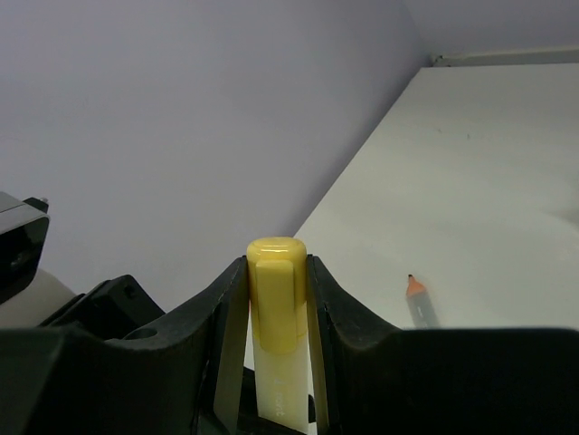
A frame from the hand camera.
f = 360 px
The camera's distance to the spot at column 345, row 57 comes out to 59.1 centimetres.
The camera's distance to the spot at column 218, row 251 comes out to 59.9 centimetres.
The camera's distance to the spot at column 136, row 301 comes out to 17.7 centimetres.
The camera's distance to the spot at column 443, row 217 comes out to 45.9 centimetres.
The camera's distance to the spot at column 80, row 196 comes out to 47.4 centimetres.
